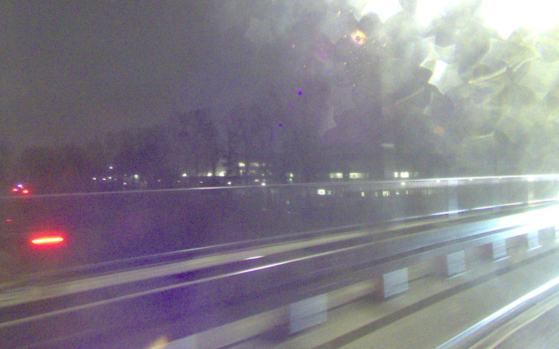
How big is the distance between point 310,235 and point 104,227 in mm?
37237

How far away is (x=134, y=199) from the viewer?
17.4 feet

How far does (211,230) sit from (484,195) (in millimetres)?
59102

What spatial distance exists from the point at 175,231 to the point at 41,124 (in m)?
65.7

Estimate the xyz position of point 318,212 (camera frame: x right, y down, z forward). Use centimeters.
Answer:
(70, 65, 747)

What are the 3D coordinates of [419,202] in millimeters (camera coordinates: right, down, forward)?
(3232, 624, 9783)

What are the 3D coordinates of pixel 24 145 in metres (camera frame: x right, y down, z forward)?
(-2.17, -0.24, 3.39)

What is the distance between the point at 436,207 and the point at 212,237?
175 ft

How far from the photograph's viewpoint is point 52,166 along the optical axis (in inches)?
139

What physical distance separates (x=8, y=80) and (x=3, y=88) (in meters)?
0.08

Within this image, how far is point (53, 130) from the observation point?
11.5ft

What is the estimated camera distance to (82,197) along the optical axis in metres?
4.64

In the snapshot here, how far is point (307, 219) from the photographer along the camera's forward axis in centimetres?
748

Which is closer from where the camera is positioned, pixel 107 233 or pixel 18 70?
pixel 18 70

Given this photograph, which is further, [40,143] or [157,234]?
[157,234]

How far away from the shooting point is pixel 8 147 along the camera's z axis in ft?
10.8

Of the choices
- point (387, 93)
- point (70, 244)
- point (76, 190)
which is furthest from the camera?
point (70, 244)

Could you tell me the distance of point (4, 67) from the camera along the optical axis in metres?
3.27

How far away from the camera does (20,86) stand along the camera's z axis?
3.36m

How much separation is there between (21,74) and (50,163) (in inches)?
29.5

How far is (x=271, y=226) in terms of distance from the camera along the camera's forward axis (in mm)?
74735

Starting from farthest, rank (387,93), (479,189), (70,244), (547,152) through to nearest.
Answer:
(547,152) → (70,244) → (479,189) → (387,93)

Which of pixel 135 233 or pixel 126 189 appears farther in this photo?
pixel 135 233
